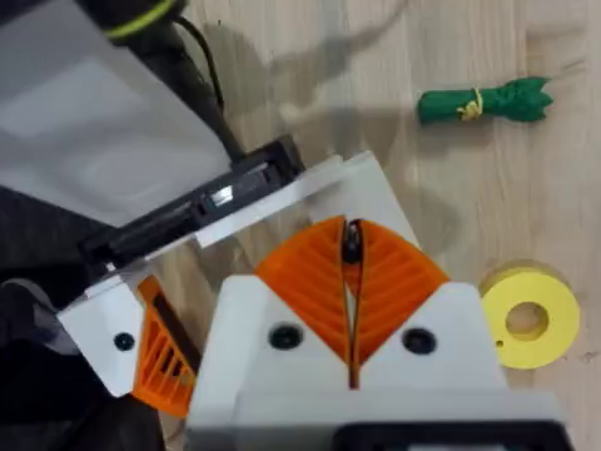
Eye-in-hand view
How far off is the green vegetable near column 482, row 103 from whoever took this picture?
342 mm

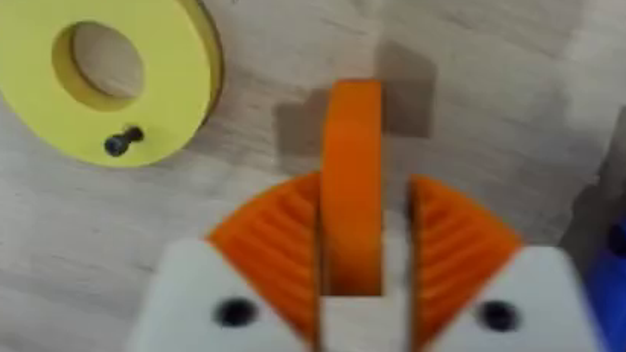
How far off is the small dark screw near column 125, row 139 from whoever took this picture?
228 mm

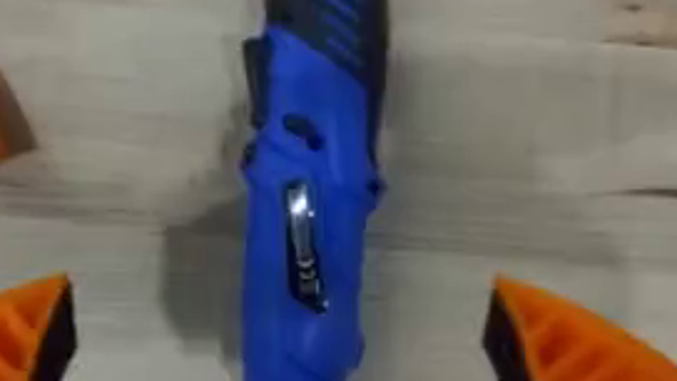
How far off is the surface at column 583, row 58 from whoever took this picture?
391 mm

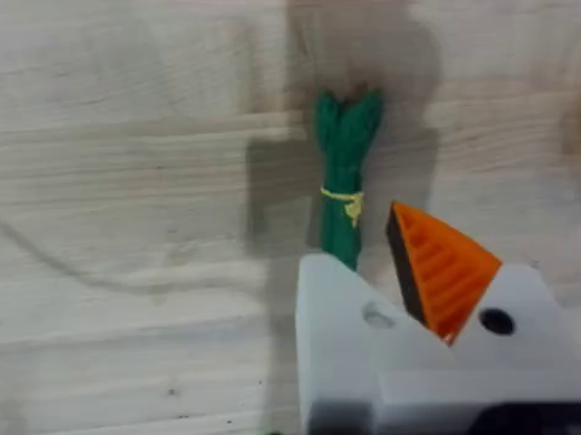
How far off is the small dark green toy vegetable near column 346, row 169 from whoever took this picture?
222 mm

